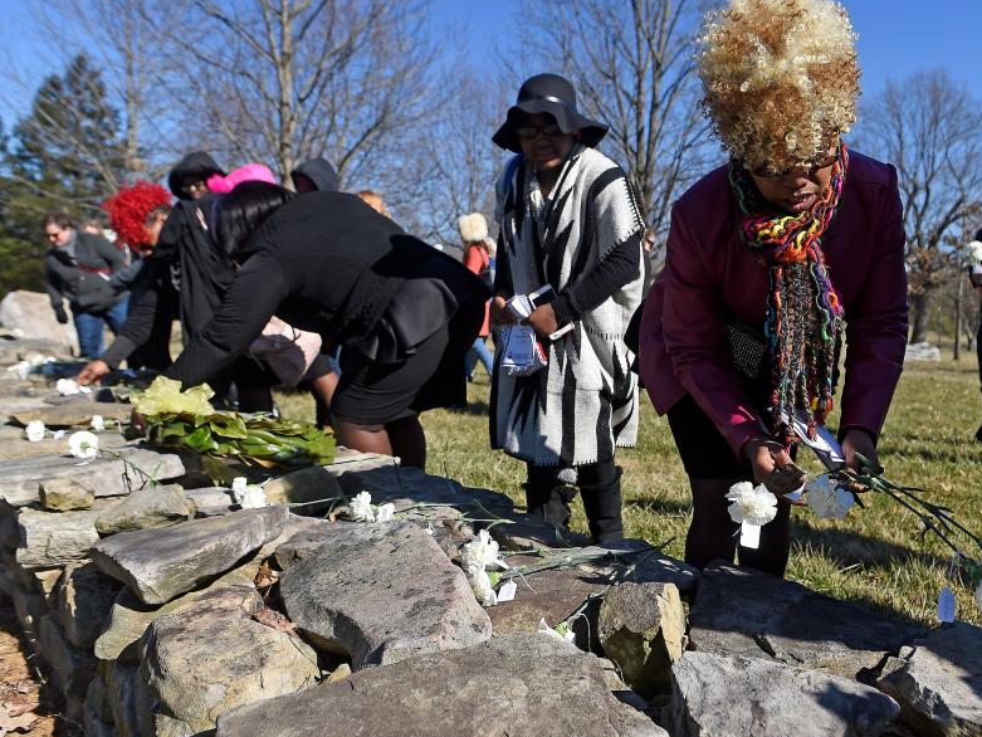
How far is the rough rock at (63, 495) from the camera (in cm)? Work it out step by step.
Edge pixels: (39, 495), (94, 495)
Real size ≈ 19.0 cm
Size in pixels = 94 − 39 = 55 px
Focal length ≈ 820 px
Distance from the camera = focal length × real size / size in pixels = 820 × 19.0 / 55 = 283.3 cm
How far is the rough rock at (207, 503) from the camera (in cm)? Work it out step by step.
Edge pixels: (185, 492), (236, 508)
Real size ≈ 18.1 cm
Size in pixels = √((236 − 185)² + (508 − 492)²) = 53 px
Distance from the camera = focal length × real size / size in pixels = 820 × 18.1 / 53 = 280.0 cm
